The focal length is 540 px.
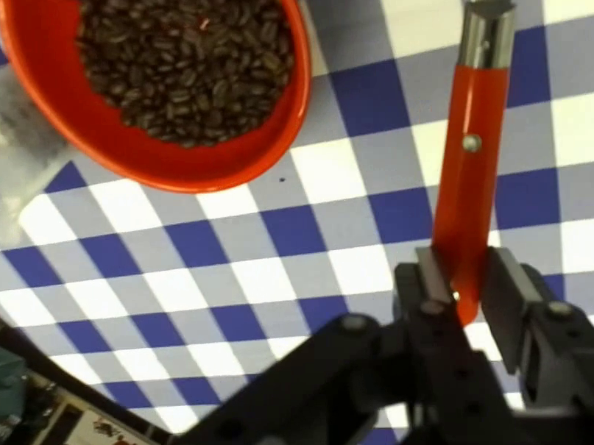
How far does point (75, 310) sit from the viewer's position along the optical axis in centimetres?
51.9

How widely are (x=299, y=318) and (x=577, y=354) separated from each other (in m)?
0.365

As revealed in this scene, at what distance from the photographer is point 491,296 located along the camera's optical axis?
15.1cm

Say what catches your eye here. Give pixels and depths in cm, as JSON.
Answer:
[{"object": "spoon", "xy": [473, 150], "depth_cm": 14.4}, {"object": "red bowl", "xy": [184, 176], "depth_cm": 33.4}]

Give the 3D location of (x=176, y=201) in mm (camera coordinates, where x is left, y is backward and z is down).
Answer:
(88, -412, -16)

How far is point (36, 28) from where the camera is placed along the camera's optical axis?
31.8 cm

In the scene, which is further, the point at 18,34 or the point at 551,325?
the point at 18,34

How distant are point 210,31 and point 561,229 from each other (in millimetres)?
254

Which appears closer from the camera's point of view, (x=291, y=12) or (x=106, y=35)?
(x=291, y=12)

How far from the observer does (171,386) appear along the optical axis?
56.0 centimetres

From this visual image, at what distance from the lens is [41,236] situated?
469 millimetres

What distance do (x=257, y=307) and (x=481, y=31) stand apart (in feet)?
1.170

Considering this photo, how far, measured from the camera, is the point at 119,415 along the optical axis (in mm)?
1946

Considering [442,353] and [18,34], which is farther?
[18,34]

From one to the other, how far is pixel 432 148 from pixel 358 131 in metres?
0.048

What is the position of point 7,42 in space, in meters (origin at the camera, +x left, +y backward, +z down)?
(0.152, -0.306, -0.096)

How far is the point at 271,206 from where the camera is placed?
393 millimetres

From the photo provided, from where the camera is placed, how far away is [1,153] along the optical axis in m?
0.317
